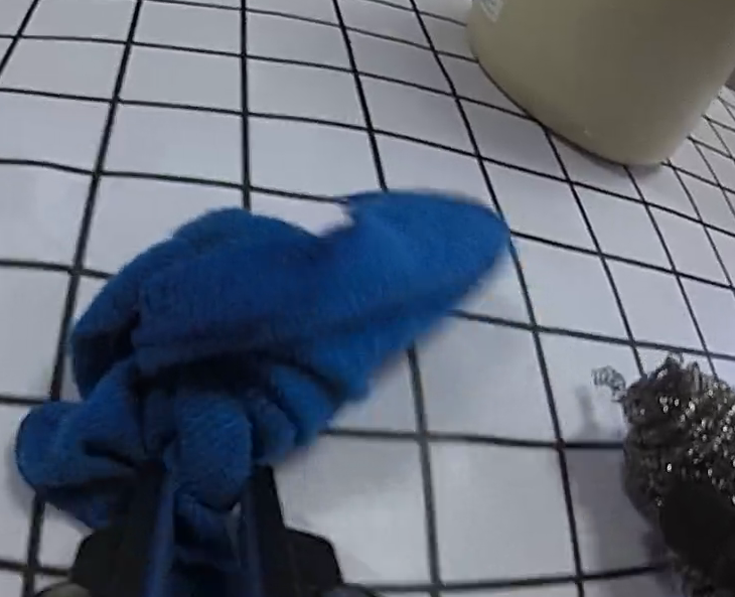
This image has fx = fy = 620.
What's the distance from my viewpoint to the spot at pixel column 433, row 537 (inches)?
5.5
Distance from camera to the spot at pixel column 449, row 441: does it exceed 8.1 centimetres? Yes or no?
yes
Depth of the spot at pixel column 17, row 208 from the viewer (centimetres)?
15.0
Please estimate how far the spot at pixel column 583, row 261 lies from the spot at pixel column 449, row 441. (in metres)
0.100
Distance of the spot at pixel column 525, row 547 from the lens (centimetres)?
14.7
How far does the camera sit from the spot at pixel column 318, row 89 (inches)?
8.8
